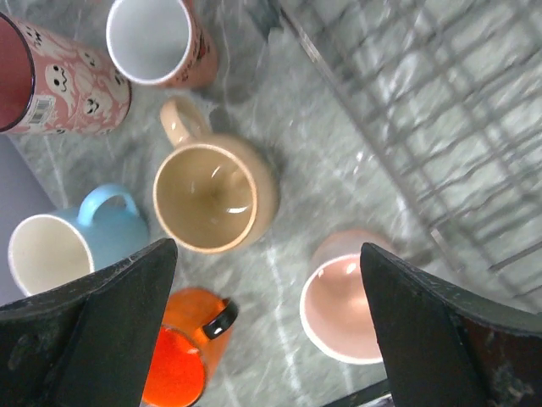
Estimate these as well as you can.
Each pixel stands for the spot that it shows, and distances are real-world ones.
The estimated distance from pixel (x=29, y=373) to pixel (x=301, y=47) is 306 mm.
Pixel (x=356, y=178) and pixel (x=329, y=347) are 151 mm apart.
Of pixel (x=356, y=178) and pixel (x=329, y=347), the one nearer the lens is pixel (x=329, y=347).
